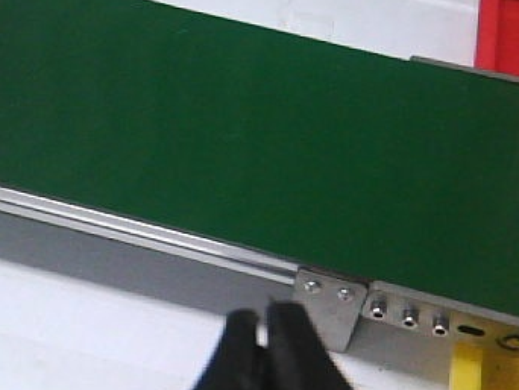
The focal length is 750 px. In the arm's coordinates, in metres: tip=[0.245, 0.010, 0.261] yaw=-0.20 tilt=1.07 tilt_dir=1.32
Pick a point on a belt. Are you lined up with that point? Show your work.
Belt: pixel (160, 134)
Spot straight below the gripper: below the picture
Offset right in the picture ~ -0.041 m
Offset up in the picture ~ 0.206 m
Picture right, in the arm's axes = (cos(yaw), sin(yaw)) = (cos(-0.20), sin(-0.20)) = (0.980, -0.199)
Picture up, in the arm's axes = (-sin(yaw), cos(yaw)) = (0.199, 0.980)
Move = offset right * picture right + offset up * picture up = -0.041 * (0.980, -0.199) + 0.206 * (0.199, 0.980) = (0.001, 0.210) m
Target = tip + move = (0.245, 0.010) + (0.001, 0.210) = (0.246, 0.220) m
Length of the move = sqrt(0.001**2 + 0.210**2) = 0.210 m
Lined up (within 0.02 m)? 0.210 >= 0.02, so no
